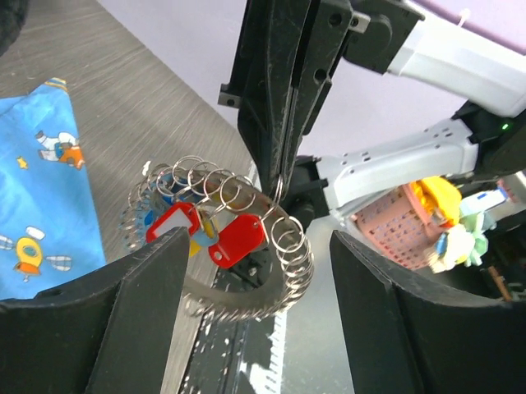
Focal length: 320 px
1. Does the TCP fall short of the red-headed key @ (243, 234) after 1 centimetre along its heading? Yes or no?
yes
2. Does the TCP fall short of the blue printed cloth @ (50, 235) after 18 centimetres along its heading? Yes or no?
no
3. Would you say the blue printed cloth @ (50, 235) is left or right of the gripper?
left
